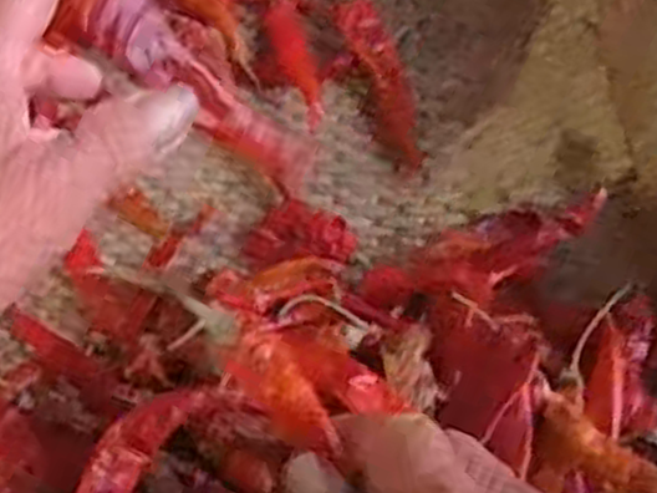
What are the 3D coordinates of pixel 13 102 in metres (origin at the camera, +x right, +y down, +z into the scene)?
(-0.078, -0.035, 0.239)

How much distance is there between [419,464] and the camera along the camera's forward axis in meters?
0.22

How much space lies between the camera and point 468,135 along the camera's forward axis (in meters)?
0.47

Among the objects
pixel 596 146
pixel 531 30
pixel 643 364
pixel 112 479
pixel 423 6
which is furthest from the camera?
pixel 423 6

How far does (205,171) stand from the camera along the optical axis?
453mm

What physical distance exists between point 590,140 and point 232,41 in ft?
0.61

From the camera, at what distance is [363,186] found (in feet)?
1.51

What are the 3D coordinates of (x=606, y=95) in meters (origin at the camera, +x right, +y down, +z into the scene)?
(0.119, -0.065, 0.431)

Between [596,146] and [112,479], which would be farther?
[596,146]

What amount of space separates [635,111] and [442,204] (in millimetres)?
91

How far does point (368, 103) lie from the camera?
0.49 metres

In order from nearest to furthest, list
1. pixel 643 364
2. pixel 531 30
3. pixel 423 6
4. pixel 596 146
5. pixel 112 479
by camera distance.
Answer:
pixel 112 479 < pixel 643 364 < pixel 596 146 < pixel 531 30 < pixel 423 6

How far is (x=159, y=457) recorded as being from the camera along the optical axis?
1.074ft

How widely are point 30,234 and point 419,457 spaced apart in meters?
0.10

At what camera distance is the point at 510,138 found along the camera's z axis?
45.6 cm

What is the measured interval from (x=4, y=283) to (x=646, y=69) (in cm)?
29.4

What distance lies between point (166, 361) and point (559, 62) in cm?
23.1

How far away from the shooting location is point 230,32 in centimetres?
50.6

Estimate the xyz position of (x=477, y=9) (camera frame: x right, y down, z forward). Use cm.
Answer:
(7.6, -12.2, 51.0)

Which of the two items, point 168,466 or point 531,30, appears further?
point 531,30

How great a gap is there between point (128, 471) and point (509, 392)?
0.12m

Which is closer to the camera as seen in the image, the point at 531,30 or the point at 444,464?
the point at 444,464

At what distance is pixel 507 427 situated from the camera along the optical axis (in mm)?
312
